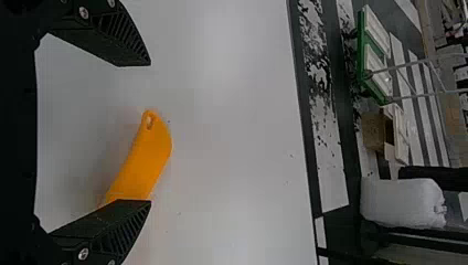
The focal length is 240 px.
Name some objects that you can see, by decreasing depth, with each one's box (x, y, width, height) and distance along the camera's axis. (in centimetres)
- cardboard box: [361, 112, 33, 41]; 228.8 cm
- white plastic bag: [361, 178, 85, 51]; 175.6 cm
- metal rack: [368, 53, 100, 50]; 174.9 cm
- orange plastic handle: [104, 110, 68, 95]; 19.6 cm

